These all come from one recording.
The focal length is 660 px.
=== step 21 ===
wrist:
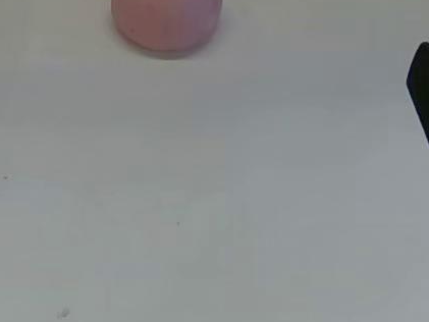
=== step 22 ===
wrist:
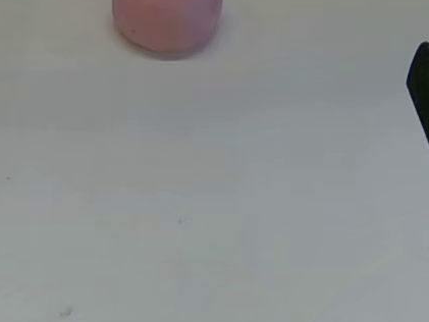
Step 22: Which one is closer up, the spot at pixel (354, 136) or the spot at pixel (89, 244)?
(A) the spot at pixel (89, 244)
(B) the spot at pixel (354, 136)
A

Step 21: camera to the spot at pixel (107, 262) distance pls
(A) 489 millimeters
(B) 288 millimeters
B

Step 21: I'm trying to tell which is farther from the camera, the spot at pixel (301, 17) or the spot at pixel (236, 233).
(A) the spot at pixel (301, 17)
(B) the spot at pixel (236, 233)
A

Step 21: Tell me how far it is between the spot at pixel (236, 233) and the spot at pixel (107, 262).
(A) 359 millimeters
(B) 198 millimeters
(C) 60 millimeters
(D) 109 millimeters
C

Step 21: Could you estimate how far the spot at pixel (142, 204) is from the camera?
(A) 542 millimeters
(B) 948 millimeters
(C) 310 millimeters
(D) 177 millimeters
C

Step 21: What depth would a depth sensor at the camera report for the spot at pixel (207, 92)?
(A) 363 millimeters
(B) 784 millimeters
A

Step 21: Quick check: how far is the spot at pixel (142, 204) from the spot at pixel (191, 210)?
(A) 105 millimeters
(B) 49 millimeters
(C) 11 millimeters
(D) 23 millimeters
D

